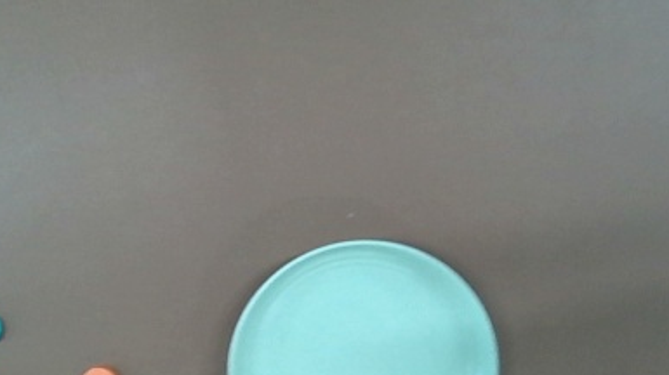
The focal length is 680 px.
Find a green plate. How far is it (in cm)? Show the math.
Position in the image: (365, 353)
Endpoints: (228, 370), (497, 370)
Span in pixels = 497 − 228 = 269 px
Actual span ≈ 19.9 cm
Distance from the camera = focal length × actual span / span in pixels = 680 × 19.9 / 269 = 50.3 cm
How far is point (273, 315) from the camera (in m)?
0.505
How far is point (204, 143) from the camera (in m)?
0.495
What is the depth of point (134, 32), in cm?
48.4
